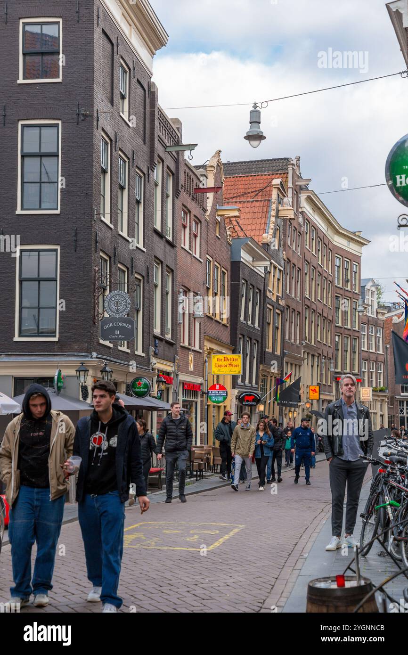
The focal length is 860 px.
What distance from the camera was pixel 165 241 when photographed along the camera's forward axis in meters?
29.5

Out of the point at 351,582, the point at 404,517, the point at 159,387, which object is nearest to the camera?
the point at 351,582

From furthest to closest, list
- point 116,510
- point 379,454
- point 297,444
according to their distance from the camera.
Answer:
point 297,444 → point 379,454 → point 116,510

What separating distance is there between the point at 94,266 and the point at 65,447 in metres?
15.1

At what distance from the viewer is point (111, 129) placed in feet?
78.4

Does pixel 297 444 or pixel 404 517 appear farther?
pixel 297 444

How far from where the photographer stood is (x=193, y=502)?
54.7 ft

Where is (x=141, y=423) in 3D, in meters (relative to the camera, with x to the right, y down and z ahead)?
(-1.17, 1.80, 16.12)

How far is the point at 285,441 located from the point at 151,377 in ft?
41.9

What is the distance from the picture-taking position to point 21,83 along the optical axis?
869 inches

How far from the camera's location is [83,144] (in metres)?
22.0

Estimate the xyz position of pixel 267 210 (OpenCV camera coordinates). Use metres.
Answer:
(3.56, -6.54, 48.47)

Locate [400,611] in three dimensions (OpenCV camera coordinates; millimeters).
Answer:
(1231, 1777, 5406)

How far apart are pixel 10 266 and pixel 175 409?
7242mm

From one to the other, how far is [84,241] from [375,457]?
1226cm

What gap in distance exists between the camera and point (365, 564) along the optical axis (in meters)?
8.75

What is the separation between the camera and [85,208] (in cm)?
2189

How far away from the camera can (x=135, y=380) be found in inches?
894

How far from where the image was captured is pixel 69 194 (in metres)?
21.9

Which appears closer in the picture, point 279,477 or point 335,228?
point 279,477

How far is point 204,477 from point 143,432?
845cm

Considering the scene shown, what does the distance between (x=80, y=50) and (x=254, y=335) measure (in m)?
23.8
